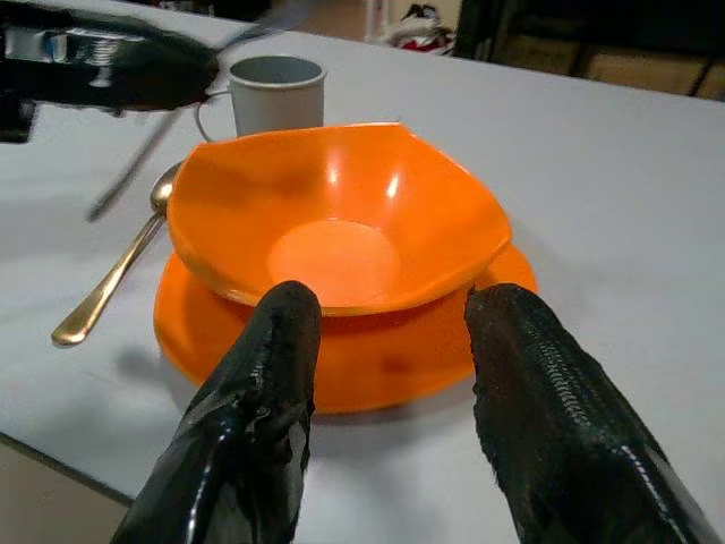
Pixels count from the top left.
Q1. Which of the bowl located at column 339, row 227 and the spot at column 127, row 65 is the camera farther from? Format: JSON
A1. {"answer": "bowl located at column 339, row 227"}

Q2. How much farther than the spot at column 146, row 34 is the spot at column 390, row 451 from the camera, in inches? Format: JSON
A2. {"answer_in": 2.8}

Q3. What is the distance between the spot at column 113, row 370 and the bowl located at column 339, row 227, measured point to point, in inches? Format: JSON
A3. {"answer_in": 6.5}

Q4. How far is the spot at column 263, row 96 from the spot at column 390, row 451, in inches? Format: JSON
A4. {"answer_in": 10.8}

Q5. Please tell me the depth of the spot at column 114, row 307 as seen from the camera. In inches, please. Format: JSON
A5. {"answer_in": 11.0}

